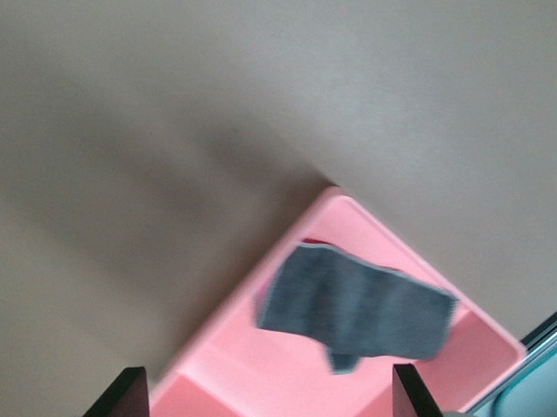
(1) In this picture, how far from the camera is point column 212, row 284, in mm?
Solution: roughly 485 mm
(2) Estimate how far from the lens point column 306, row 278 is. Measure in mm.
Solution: roughly 468 mm
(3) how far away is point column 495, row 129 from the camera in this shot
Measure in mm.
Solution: roughly 425 mm
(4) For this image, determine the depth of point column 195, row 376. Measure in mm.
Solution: roughly 508 mm
